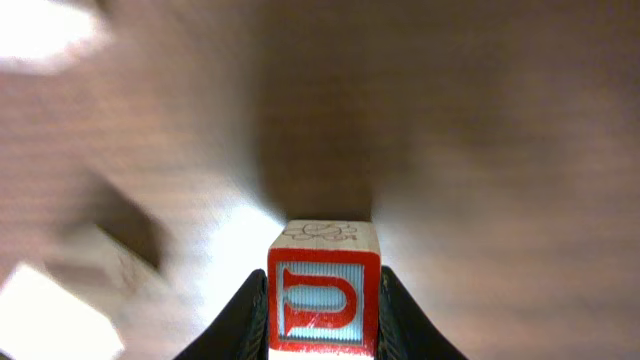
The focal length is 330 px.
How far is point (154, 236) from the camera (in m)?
0.124
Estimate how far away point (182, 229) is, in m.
0.123
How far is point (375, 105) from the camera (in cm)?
10.9
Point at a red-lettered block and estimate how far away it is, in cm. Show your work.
Position in the image: (323, 251)
Edge pixels: (269, 284), (378, 290)
Size in pixels = sqrt((378 - 269)^2 + (290 - 284)^2) = 109 px
Physical size: about 2.8 cm
Depth = focal length * physical size / size in pixels = 330 * 2.8 / 109 = 8.5 cm
